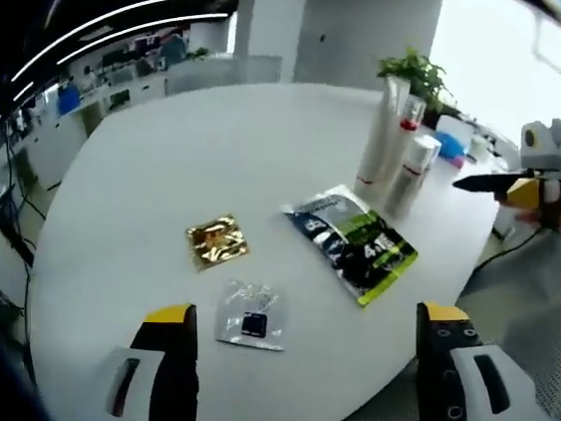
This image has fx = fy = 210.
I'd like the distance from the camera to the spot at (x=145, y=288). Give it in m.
I'd estimate 0.181 metres.

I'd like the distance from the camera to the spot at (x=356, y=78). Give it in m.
I'd estimate 2.255 metres.

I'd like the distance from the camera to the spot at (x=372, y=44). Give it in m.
I'd estimate 1.828 metres.

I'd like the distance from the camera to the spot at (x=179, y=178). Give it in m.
I'd estimate 0.321 metres.

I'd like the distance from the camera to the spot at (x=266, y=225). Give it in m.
I'd estimate 0.259 metres.

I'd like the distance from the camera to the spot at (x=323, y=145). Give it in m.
I'd estimate 0.440 metres.

